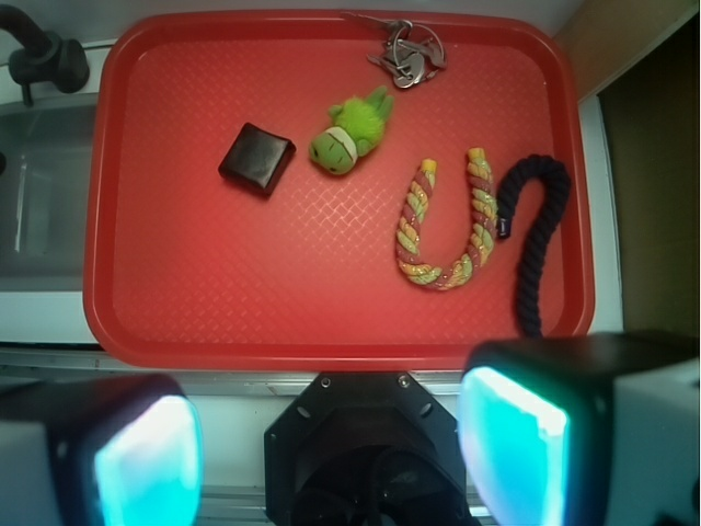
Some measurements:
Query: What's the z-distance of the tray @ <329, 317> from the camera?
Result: 29.0 cm.
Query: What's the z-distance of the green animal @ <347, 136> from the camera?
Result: 27.4 cm.
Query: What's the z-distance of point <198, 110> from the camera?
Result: 30.2 cm.
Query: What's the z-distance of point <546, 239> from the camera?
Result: 28.6 cm.
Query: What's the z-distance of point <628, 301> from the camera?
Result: 29.7 cm.
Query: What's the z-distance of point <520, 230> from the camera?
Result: 29.9 cm.
